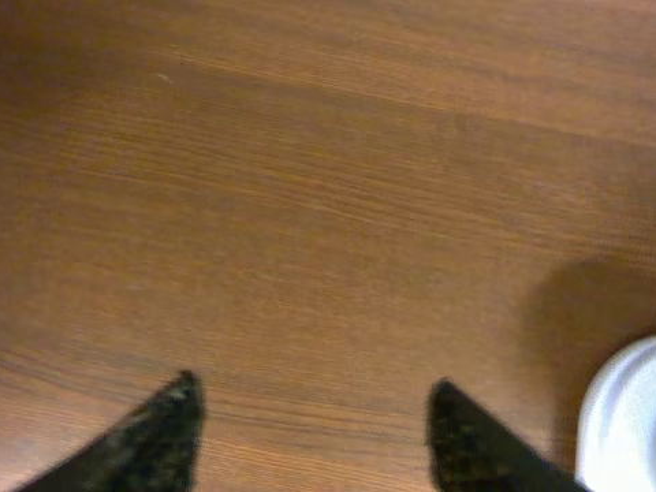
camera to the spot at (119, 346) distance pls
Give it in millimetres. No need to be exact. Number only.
321
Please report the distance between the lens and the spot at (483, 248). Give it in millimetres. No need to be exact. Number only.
342
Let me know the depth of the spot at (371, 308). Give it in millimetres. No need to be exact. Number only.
332
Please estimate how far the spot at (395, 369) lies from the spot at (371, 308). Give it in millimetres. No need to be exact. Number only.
48
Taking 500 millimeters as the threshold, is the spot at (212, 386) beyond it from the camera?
No
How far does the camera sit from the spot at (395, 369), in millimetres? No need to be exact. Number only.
324
